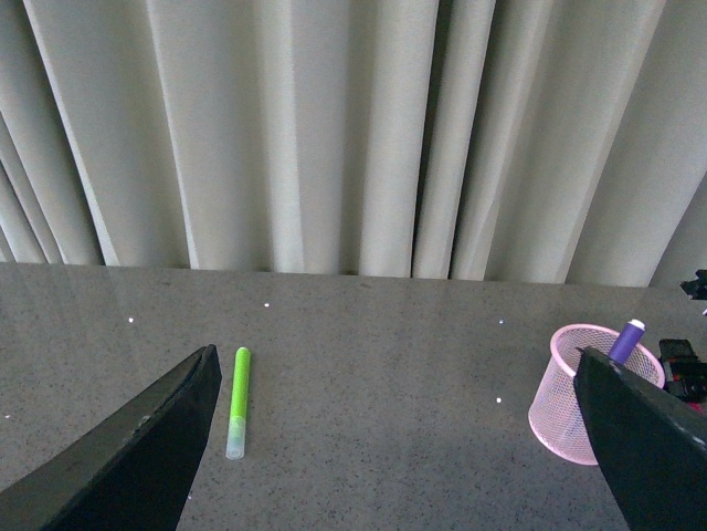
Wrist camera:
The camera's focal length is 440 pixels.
Q: Can you tell how far the surface at x=113, y=367 is from the camera? Answer in a sentence.
A: Its depth is about 481 mm.
Q: Let me know the depth of the surface at x=599, y=167. Tell me briefly.
A: 564 mm or so.
Q: Give me the range from the camera to the surface at x=325, y=114. Answer in a sentence.
A: It's about 543 mm away.
Q: the surface at x=296, y=488 further than 800 mm from cam
Yes or no?
A: No.
Q: Estimate depth: the surface at x=154, y=287. Tell me briefly.
A: 617 mm from the camera.
Q: quick q: the surface at x=166, y=139 farther from cam than the surface at x=650, y=486? Yes or no?
A: Yes.
Q: Kindly provide the distance between the surface at x=296, y=488 and the surface at x=599, y=167. Tell me briefly.
A: About 521 mm.
